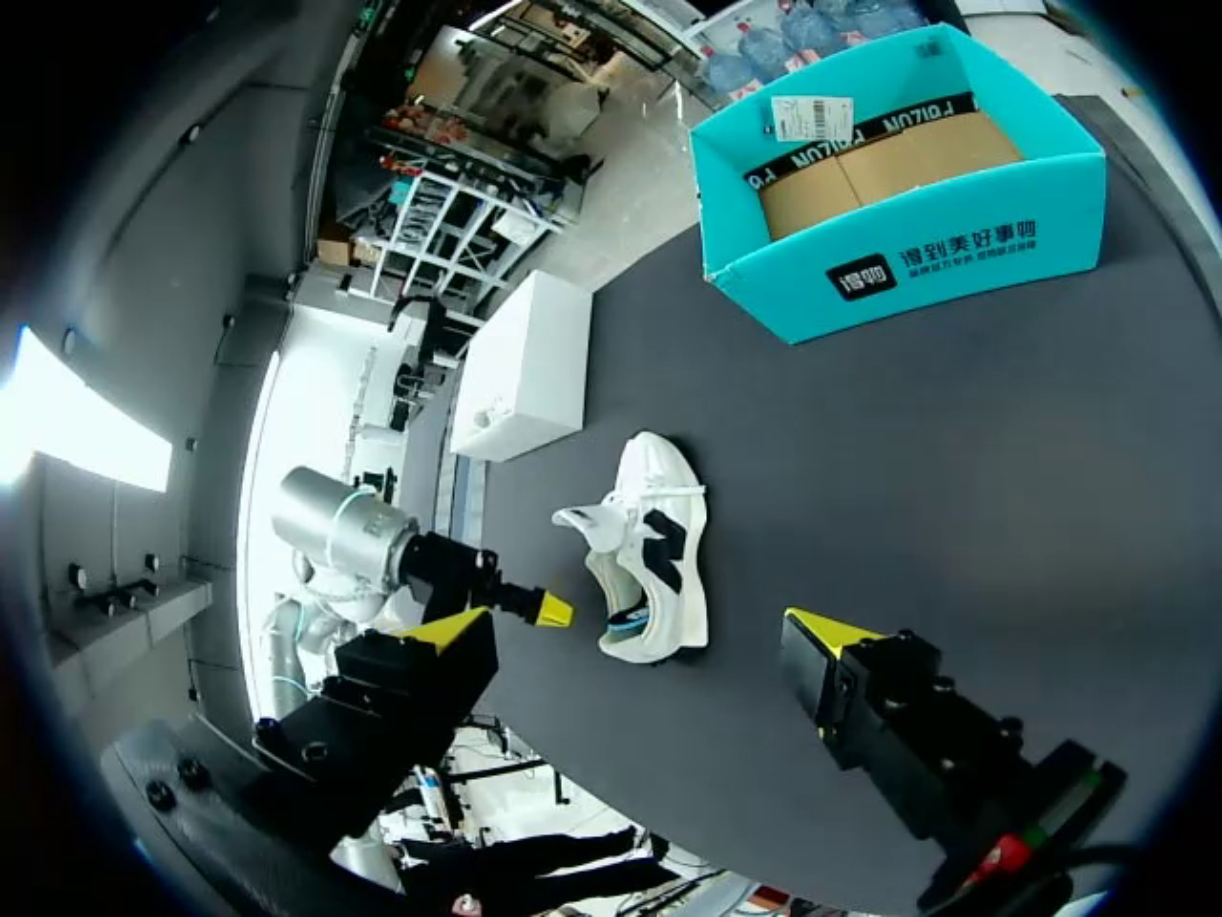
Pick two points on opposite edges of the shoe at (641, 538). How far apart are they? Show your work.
Actual size ≈ 23.1 cm
Opposite edges: (618, 473), (680, 648)
Size in pixels = √((680 - 618)² + (648 - 473)²) = 186 px
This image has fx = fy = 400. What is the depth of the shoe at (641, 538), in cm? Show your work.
Distance = focal length · actual size / size in pixels = 400 · 23.1 / 186 = 49.7 cm
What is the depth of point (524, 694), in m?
0.76
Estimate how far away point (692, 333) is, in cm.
55.2
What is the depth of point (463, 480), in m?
1.26
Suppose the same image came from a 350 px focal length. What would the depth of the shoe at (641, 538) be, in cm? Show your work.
Distance = focal length · actual size / size in pixels = 350 · 23.1 / 186 = 43.5 cm
